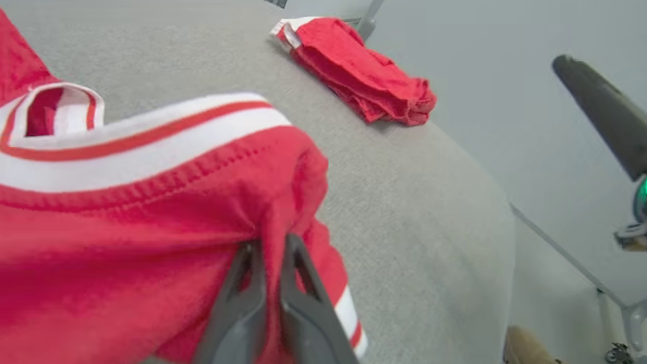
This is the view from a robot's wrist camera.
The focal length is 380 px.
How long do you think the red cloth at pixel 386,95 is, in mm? 202 millimetres
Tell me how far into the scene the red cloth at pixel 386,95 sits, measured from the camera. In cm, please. 36.8 centimetres
